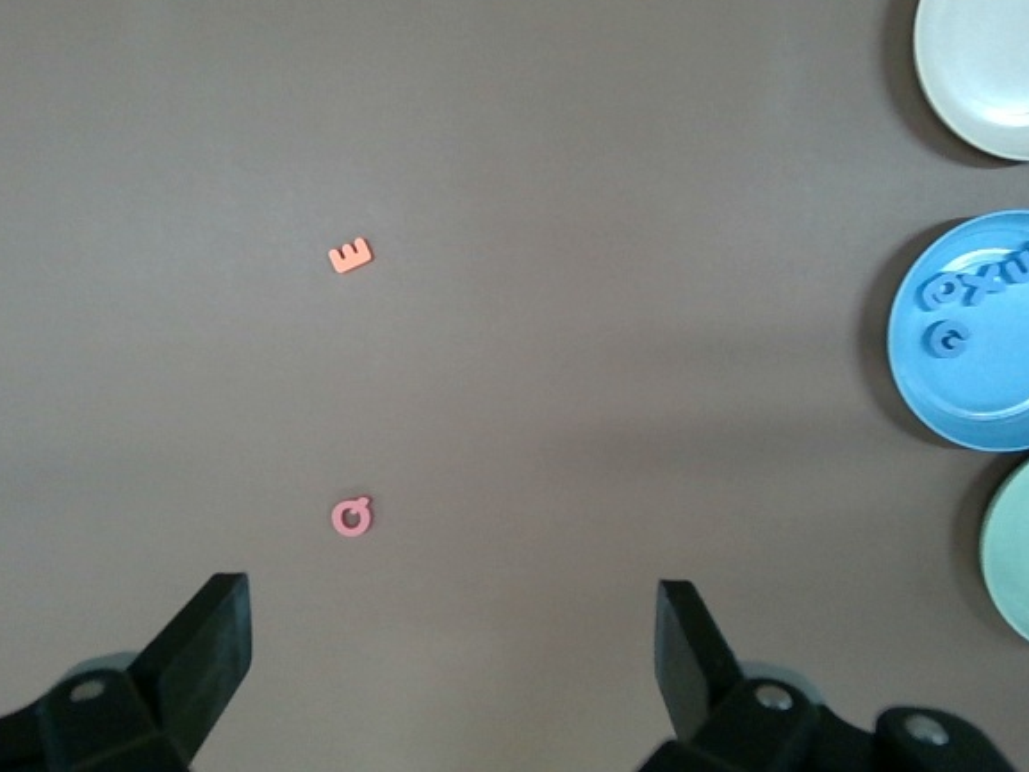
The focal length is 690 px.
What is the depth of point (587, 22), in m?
0.562
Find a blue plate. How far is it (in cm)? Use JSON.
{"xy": [978, 307], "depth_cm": 57.7}
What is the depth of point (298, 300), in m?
0.587
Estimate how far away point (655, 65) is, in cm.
56.5
